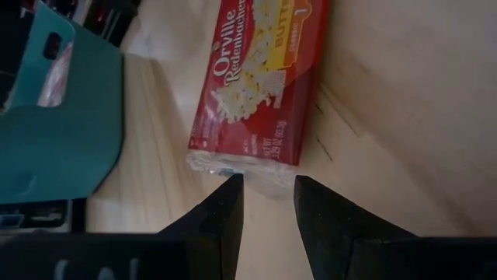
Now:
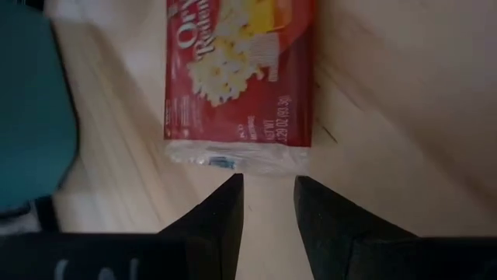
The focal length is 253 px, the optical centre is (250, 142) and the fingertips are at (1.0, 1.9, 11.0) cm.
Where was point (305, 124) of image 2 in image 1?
[297, 145]
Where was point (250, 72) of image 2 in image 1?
[261, 99]
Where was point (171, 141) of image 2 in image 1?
[192, 151]
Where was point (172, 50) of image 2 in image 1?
[208, 76]
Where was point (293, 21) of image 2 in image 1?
[298, 63]
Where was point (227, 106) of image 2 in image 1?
[239, 124]
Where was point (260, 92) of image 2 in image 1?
[265, 115]
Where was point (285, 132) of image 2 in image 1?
[278, 150]
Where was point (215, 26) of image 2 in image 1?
[243, 61]
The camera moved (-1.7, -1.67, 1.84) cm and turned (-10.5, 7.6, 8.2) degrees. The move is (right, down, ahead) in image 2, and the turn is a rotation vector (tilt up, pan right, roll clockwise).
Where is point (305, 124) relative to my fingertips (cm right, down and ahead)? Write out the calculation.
In image 1: (297, 145)
Lens distortion: small
Corrected for the turn = (297, 145) rotated by (10.5, -7.6, -8.2) degrees = (260, 94)
Disparity in x = 260 - 305 = -45 px
Pixels from centre = 260 - 250 = 10 px
Depth = (focal length · move right - pixels from centre · move ahead) / disparity = (253 · (-1.7) - 10 · 1.84) / (-45) = (-430.1 - 18.4) / (-45) = -448.5 / (-45) = 10.0 cm
Right of the camera = (x - centre x) · depth / focal length = (305 - 250) · 10.0 / 253 = 2.2 cm
Down from the camera = (y - centre y) · depth / focal length = (124 - 142) · 10.0 / 253 = -0.7 cm
From the fingertips = (right, down, depth) - fingertips = (2.2, -0.7, 10.0) - (1.0, 1.9, 11.0) = (1.2, -2.6, -1.0) cm
Between the fingers? no
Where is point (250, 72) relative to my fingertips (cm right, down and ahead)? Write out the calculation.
In image 1: (261, 99)
Lens distortion: small
Corrected for the turn = (261, 99) rotated by (10.5, -7.6, -8.2) degrees = (217, 50)
Disparity in x = 217 - 250 = -33 px
Pixels from centre = 217 - 250 = -33 px
Depth = (focal length · move right - pixels from centre · move ahead) / disparity = (253 · (-1.7) - (-33) · 1.84) / (-33) = (-430.1 - (-60.72)) / (-33) = -369.38 / (-33) = 11.2 cm
Right of the camera = (x - centre x) · depth / focal length = (250 - 250) · 11.2 / 253 = 0.0 cm
Down from the camera = (y - centre y) · depth / focal length = (72 - 142) · 11.2 / 253 = -3.1 cm
From the fingertips = (right, down, depth) - fingertips = (0.0, -3.1, 11.2) - (1.0, 1.9, 11.0) = (-1.0, -5.0, 0.2) cm
Between the fingers? no
